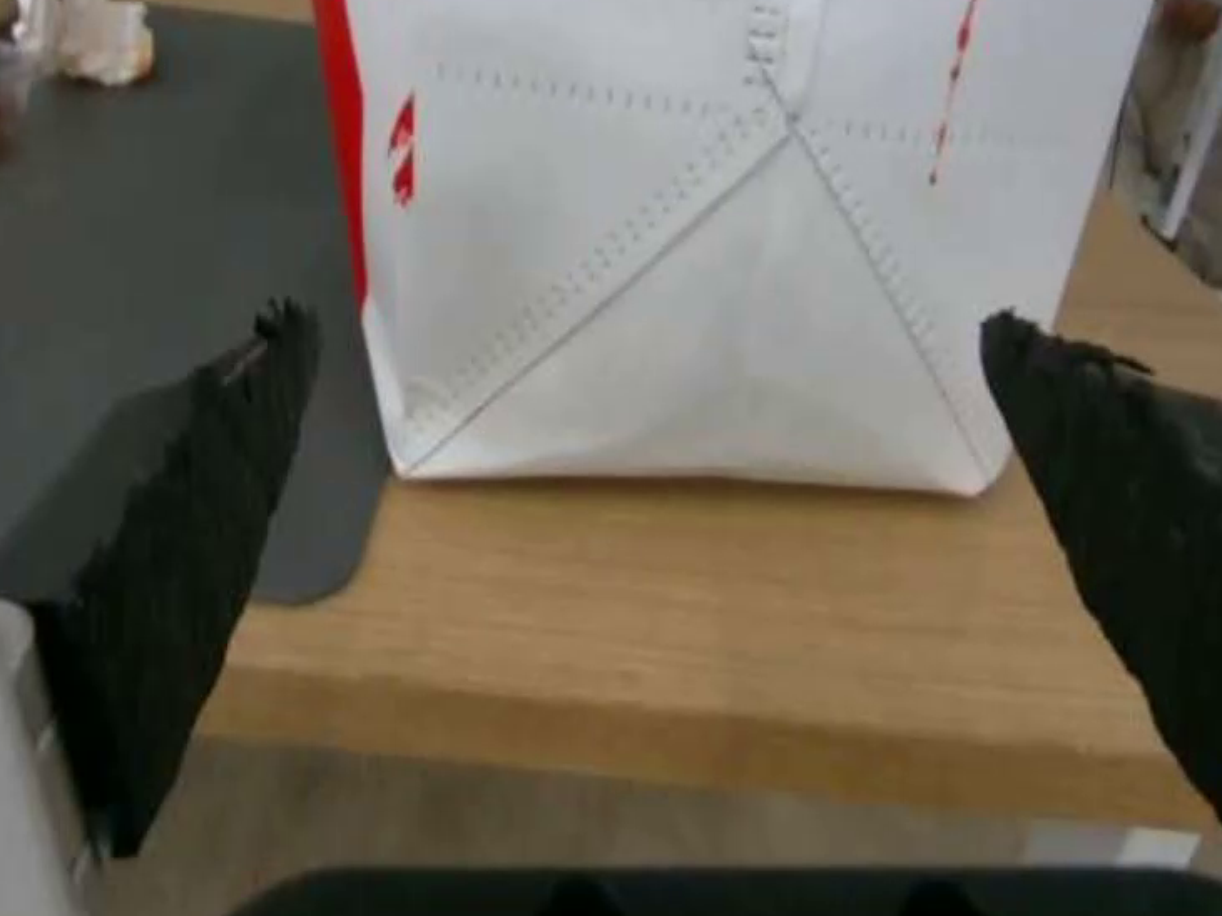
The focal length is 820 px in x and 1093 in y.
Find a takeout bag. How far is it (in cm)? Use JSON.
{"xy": [731, 40], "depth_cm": 21.3}
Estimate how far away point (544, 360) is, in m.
0.24
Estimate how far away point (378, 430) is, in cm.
28.0
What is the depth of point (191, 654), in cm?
9.6
